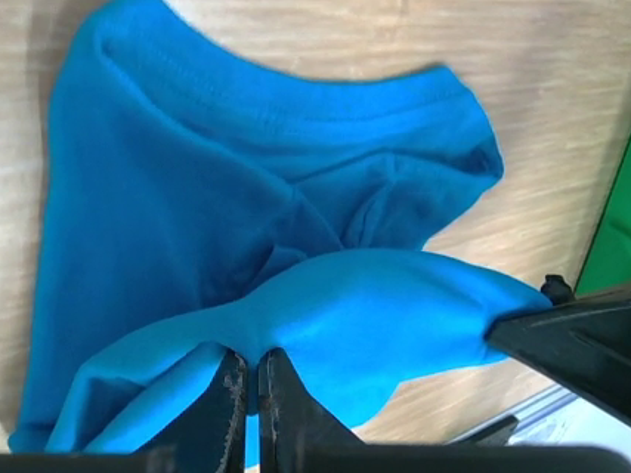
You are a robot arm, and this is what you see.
(1) Checking: how far is point (319, 197) from my camera right now (centimetres)?
Solution: 26.8 centimetres
(2) From point (71, 340), how far is point (319, 197) (centimetres)?
Solution: 12.4 centimetres
(3) Quick check: how far is point (596, 3) from point (580, 271) (centimetres)?
Solution: 27.0 centimetres
(4) Point (189, 269) or point (596, 3): which one is farther away from the camera?
Solution: Point (596, 3)
